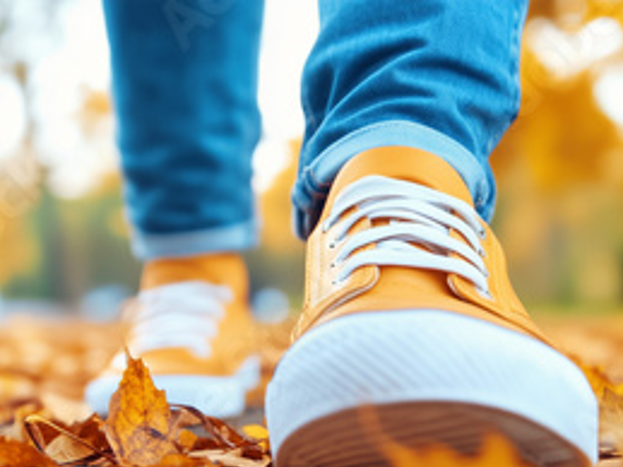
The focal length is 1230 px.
[INFO] distance from camera to point (349, 239): 48.7 cm.
[INFO] camera-to-white rubber sole @ (424, 395) distance: 40.3 cm.
[INFO] lens-to-white shoelace @ (407, 232) distance: 47.2 cm.
[INFO] distant one of the denim cuff @ (383, 138), the tan sneaker @ (417, 335): The denim cuff.
[INFO] point (359, 364) depth: 41.5 cm.
